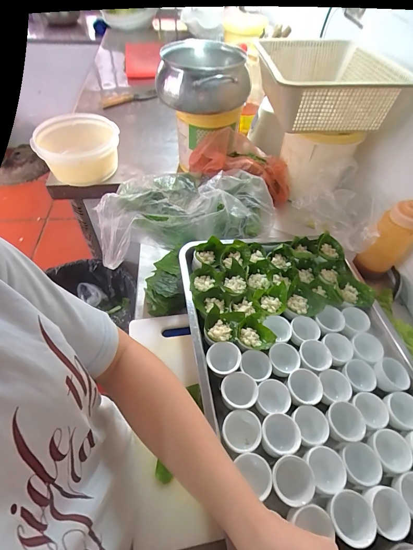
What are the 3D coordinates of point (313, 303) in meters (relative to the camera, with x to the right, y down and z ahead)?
(0.192, 0.052, 0.530)

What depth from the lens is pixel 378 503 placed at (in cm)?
37.7

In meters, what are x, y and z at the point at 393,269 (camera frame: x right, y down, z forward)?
(0.389, -0.011, 0.615)

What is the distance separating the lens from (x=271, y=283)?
548 mm

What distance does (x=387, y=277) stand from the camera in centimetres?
63.9

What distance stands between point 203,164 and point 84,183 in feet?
1.133

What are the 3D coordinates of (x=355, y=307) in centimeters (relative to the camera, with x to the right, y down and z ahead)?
(27.2, 5.9, 53.9)

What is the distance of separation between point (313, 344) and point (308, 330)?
35 millimetres

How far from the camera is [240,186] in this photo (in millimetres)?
604

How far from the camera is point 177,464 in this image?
28.2 cm

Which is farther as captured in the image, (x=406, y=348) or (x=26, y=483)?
(x=406, y=348)

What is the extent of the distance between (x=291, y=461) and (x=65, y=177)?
82.8 centimetres

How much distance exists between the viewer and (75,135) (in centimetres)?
91.7

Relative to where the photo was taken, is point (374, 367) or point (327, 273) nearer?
point (374, 367)

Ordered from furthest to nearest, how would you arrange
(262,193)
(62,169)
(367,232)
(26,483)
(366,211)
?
(62,169) → (366,211) → (262,193) → (367,232) → (26,483)

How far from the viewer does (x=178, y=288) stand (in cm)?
54.7

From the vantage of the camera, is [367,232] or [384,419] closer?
[384,419]

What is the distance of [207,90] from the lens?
0.681 meters

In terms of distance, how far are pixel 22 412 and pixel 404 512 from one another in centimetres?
43.9

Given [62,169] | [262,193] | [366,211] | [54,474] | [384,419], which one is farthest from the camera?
[62,169]

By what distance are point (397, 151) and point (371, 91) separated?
0.662 feet

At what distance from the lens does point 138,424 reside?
309 mm

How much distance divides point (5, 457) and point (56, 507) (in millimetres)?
73
